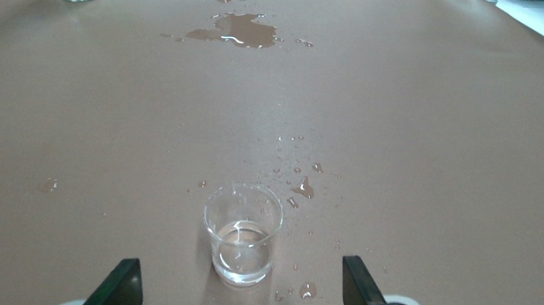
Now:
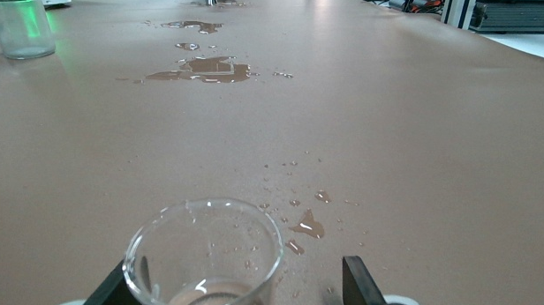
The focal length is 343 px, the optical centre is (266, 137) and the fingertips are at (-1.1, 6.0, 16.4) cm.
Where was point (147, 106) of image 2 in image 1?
[189, 69]
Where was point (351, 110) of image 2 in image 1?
[356, 89]
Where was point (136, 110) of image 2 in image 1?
[181, 73]
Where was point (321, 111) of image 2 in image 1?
[331, 88]
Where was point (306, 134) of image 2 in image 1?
[315, 111]
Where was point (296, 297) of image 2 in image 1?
[290, 234]
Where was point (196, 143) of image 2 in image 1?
[229, 111]
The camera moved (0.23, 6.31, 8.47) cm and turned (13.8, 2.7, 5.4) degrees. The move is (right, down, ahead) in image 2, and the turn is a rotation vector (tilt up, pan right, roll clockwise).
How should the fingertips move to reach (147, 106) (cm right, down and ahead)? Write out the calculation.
In image 1: (189, 69)
Lens distortion: small
With the camera's turn undone = (189, 69) rotated by (-13.8, -2.7, -5.4) degrees = (171, 160)
Disparity in y = 160 - 106 = 54 px
Pixels from centre = 160 - 137 = 23 px
Depth = (focal length * move down - pixels from centre * move ahead) / disparity = (343 * 6.31 - 23 * 8.47) / 54 = (2164.33 - 194.81) / 54 = 1969.52 / 54 = 36.5 cm
Right of the camera = (x - centre x) * depth / focal length = (147 - 266) * 36.5 / 343 = -12.7 cm
Down from the camera = (y - centre y) * depth / focal length = (106 - 137) * 36.5 / 343 = -3.3 cm
Offset = (right, down, depth) - fingertips = (-12.7, -3.3, 36.5) - (-1.1, 6.0, 16.4) = (-11.6, -9.3, 20.1) cm
Between the fingers? no
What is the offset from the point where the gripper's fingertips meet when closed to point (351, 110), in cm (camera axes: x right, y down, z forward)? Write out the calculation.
In image 1: (356, 89)
Lens distortion: small
With the camera's turn undone = (356, 89) rotated by (-13.8, -2.7, -5.4) degrees = (337, 165)
Disparity in y = 165 - 110 = 55 px
Pixels from centre = 165 - 137 = 28 px
Depth = (focal length * move down - pixels from centre * move ahead) / disparity = (343 * 6.31 - 28 * 8.47) / 55 = (2164.33 - 237.16) / 55 = 1927.17 / 55 = 35.0 cm
Right of the camera = (x - centre x) * depth / focal length = (351 - 266) * 35.0 / 343 = 8.7 cm
Down from the camera = (y - centre y) * depth / focal length = (110 - 137) * 35.0 / 343 = -2.8 cm
Offset = (right, down, depth) - fingertips = (8.7, -2.8, 35.0) - (-1.1, 6.0, 16.4) = (9.8, -8.8, 18.6) cm
Between the fingers? no
